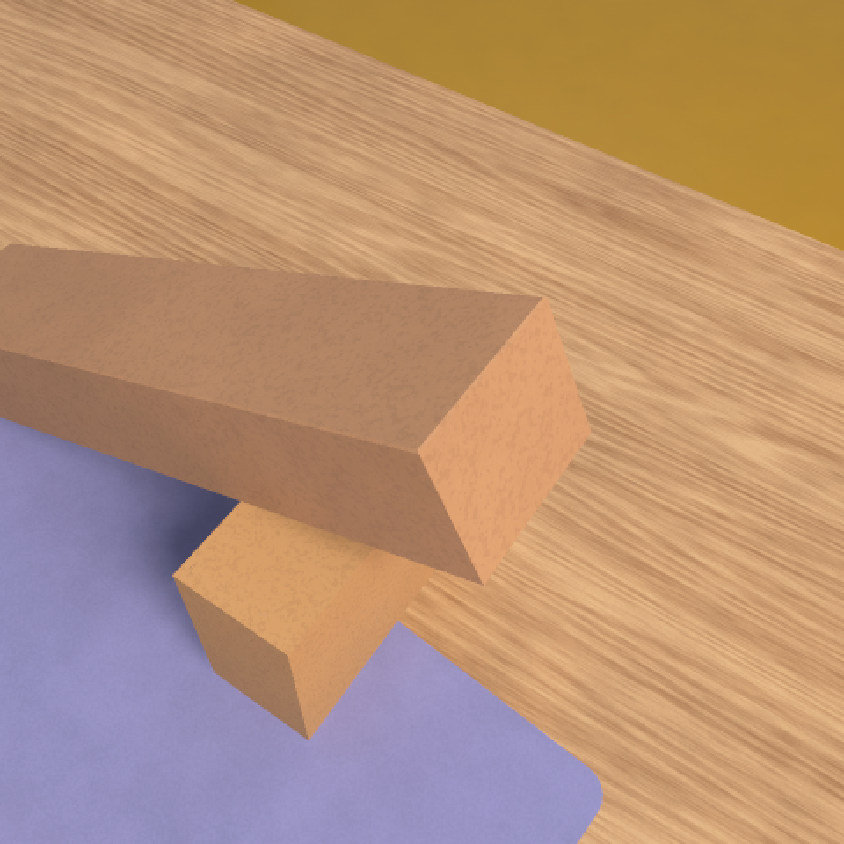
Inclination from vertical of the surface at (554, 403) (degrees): 26°
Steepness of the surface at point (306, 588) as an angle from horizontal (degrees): 0°
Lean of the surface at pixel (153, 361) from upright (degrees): 64°
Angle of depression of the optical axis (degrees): 55°
